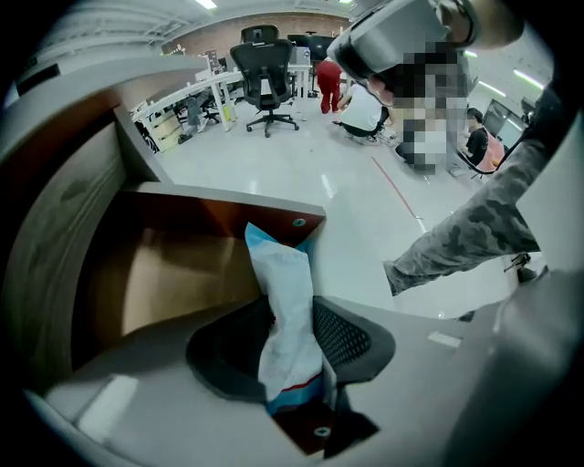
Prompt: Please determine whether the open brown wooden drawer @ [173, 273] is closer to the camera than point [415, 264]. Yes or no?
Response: yes

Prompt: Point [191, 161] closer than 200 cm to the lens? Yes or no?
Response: yes

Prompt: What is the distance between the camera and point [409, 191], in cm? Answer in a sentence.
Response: The z-distance from the camera to point [409, 191] is 98.0 cm.

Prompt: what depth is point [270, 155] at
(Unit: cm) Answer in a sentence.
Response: Measured from the camera, point [270, 155] is 122.3 cm away.

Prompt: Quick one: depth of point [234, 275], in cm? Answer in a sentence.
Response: The z-distance from the camera to point [234, 275] is 11.5 cm.

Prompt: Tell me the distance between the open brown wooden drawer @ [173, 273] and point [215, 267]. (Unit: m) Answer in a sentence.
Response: In the real scene, the open brown wooden drawer @ [173, 273] and point [215, 267] are separated by 0.038 m, point to point.

